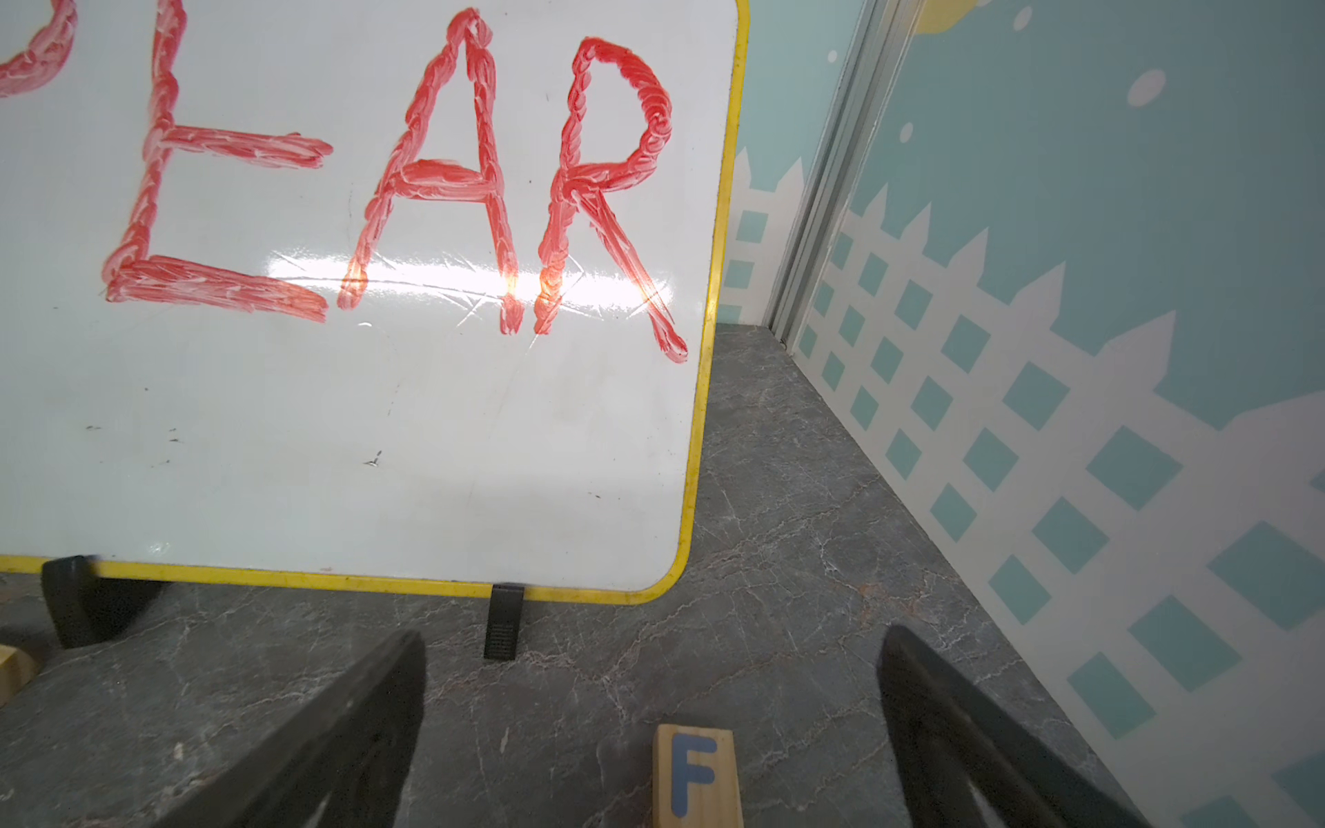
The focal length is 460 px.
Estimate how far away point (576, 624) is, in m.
0.22
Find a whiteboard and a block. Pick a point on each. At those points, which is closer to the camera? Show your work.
Whiteboard: at (273, 421), depth ≈ 19.3 cm
Block: at (696, 791), depth ≈ 16.5 cm
Comparison: 16.5 < 19.3
Closer to the camera: block
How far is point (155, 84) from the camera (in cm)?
18.6
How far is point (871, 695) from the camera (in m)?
0.22
